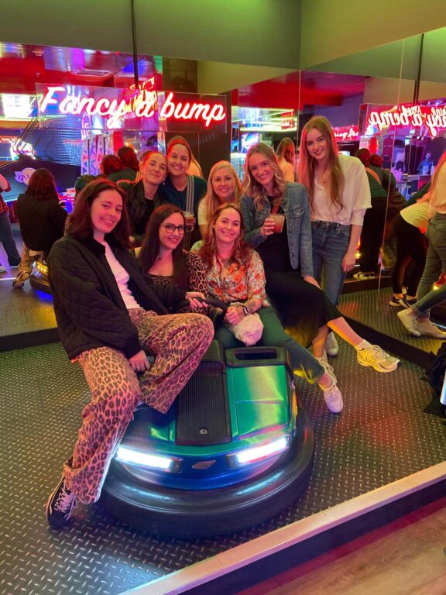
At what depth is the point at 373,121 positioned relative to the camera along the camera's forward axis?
3.78 metres

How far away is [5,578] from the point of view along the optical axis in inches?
57.2

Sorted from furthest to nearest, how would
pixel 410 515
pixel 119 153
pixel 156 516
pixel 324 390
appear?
pixel 119 153, pixel 324 390, pixel 410 515, pixel 156 516

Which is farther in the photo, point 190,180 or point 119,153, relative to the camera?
point 119,153

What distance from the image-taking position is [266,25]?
163 inches

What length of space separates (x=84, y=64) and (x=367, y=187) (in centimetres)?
299

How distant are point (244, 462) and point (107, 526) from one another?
0.59 meters

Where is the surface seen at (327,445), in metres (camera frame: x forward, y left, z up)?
(2.16, -0.51, -0.73)

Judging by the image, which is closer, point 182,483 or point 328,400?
point 182,483

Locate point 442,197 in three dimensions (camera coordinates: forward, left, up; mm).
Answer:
(2969, -1478, 670)

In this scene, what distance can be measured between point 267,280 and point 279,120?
3136mm

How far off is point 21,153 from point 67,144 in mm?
880

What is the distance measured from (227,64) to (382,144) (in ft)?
6.31

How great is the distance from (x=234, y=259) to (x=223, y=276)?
0.10m

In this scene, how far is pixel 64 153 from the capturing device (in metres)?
3.83

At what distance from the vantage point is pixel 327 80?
4.18 meters

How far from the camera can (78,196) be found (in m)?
1.78

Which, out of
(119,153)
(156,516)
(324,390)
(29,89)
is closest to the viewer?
(156,516)

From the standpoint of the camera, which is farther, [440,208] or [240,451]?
[440,208]

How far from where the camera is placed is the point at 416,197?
3.63 meters

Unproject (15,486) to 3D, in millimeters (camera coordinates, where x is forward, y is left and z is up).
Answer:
(1891, 891, -812)

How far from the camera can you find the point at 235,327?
2.05m

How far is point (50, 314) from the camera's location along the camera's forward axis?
12.3ft
